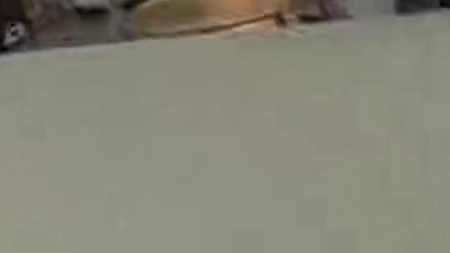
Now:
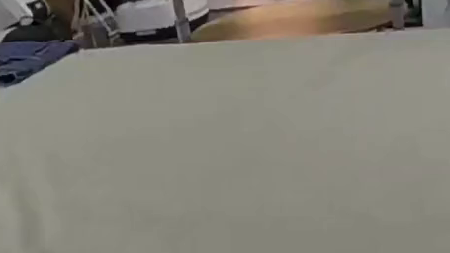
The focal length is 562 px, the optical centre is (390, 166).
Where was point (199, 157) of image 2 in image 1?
[60, 208]
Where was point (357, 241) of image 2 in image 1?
out of view
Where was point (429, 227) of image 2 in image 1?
out of view
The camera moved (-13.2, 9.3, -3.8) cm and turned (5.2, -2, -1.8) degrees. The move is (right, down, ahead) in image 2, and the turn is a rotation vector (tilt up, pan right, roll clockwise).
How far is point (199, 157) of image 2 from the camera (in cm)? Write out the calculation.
Match in image 1: (60, 208)
Lens distortion: too large to triangulate
Depth by eye ≈ 58.4 cm
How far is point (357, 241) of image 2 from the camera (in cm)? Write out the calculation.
Match in image 1: out of view, so can't triangulate
Depth by eye ≈ 42.8 cm
